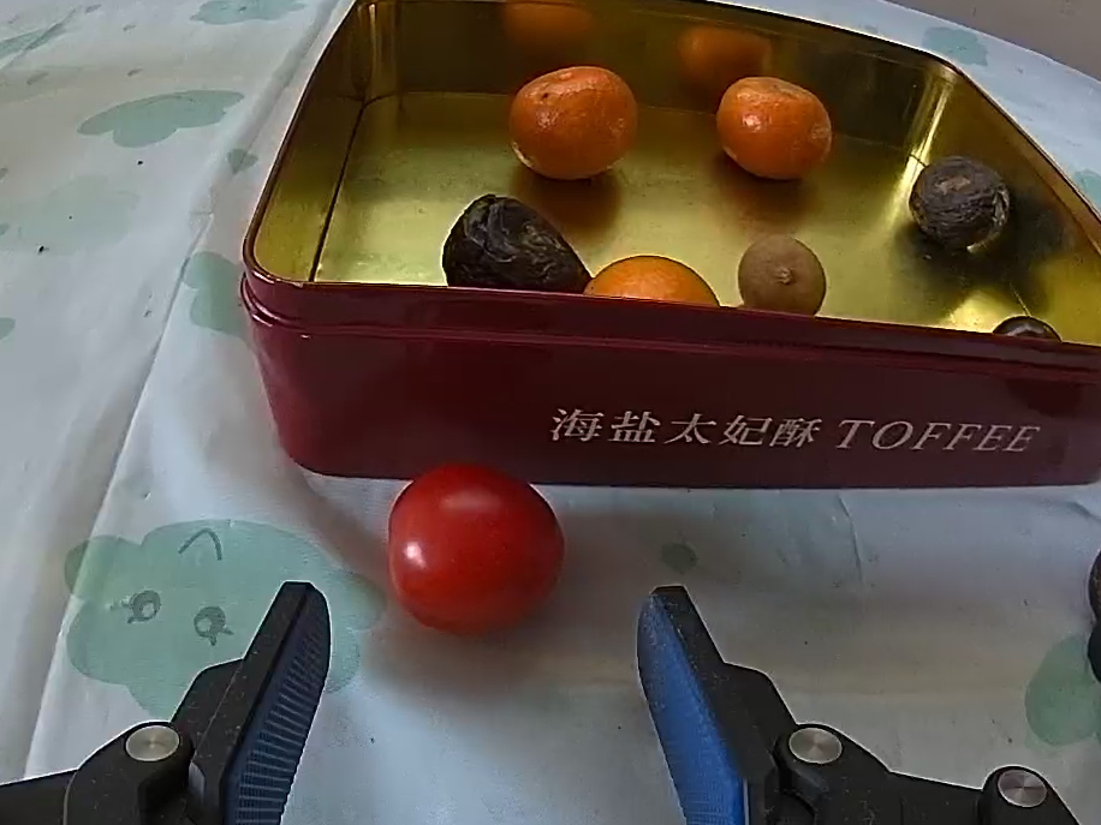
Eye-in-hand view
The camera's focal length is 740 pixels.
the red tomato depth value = 0.121m.
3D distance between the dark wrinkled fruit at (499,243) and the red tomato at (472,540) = 0.074m.
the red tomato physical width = 0.030m.
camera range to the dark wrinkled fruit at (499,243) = 0.165m.
